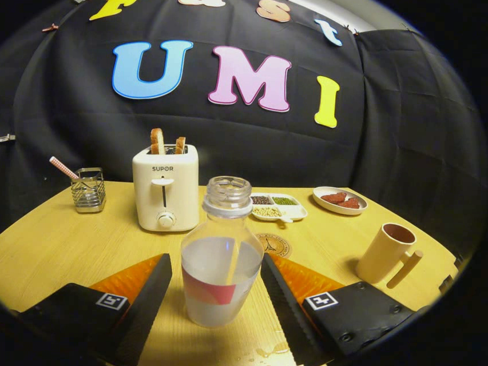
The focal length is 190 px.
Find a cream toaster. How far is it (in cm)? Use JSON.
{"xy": [163, 171], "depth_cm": 29.7}
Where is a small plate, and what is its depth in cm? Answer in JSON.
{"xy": [321, 191], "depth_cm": 61.7}
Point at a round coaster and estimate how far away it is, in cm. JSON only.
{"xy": [275, 245], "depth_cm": 32.7}
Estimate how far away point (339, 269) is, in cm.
24.9
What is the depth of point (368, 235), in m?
0.350
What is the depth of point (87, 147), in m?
0.569
